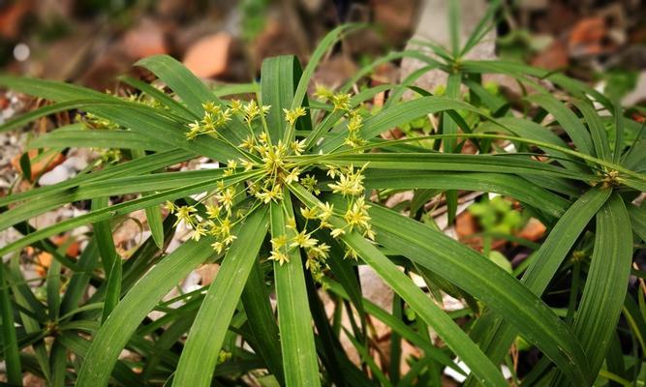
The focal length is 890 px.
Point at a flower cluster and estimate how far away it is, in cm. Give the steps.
Position in the image: (273, 184)
Edges: (188, 137), (368, 217)
Apparent size = √((368 - 188)² + (217 - 137)²) = 197 px
Physical size ≈ 9.4 cm
Depth = focal length × physical size / apparent size = 890 × 9.4 / 197 = 42.5 cm
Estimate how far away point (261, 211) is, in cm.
43.3
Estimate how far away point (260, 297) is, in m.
0.434
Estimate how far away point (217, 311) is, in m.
0.404
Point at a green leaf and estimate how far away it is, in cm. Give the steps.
Position in the image: (452, 162)
Edges: (298, 159), (589, 176)
Apparent size = √((589 - 298)² + (176 - 159)²) = 291 px
Physical size ≈ 13.8 cm
Depth = focal length × physical size / apparent size = 890 × 13.8 / 291 = 42.2 cm
